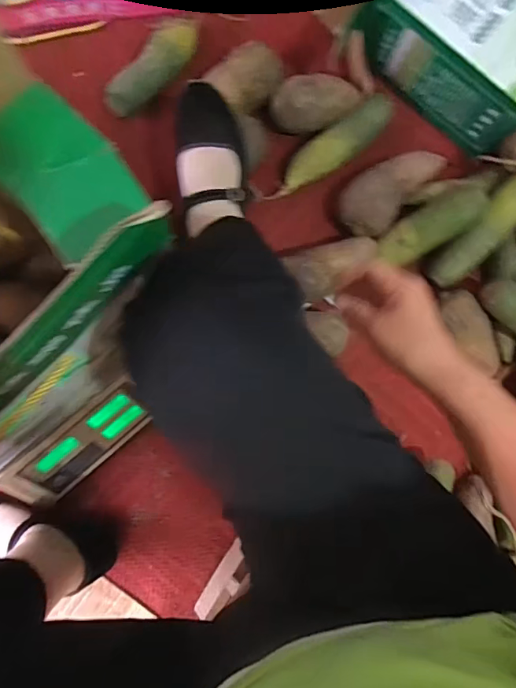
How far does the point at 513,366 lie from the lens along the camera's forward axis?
27.25 inches

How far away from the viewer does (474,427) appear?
327 millimetres

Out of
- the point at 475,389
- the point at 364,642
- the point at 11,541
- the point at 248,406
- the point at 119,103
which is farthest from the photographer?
the point at 119,103

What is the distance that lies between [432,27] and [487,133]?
6.63 inches

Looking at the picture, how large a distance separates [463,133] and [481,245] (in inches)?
7.04

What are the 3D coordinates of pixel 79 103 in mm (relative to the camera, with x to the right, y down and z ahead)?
(-275, -371, 691)

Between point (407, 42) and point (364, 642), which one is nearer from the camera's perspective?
point (364, 642)

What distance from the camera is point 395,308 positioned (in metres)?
0.370

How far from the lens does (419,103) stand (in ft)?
2.300

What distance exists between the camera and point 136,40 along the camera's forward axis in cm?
67.8

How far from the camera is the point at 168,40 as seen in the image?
63.8cm

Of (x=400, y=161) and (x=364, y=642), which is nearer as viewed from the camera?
(x=364, y=642)

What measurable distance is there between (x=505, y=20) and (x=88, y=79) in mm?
594

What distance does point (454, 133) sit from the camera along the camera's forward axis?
27.36 inches

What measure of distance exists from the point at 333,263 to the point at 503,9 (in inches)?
15.96

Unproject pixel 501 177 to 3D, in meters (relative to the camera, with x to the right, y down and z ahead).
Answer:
(0.359, -0.246, 0.660)

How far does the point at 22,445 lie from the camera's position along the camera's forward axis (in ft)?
1.793

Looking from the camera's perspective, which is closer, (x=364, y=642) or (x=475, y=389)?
(x=364, y=642)

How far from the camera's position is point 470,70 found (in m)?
0.600

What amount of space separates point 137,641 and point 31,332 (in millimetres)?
370

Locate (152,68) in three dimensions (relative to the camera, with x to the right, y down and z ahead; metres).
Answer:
(-0.150, -0.391, 0.636)

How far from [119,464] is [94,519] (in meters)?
0.080

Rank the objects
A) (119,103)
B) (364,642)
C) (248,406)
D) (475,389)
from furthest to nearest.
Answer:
(119,103), (248,406), (475,389), (364,642)
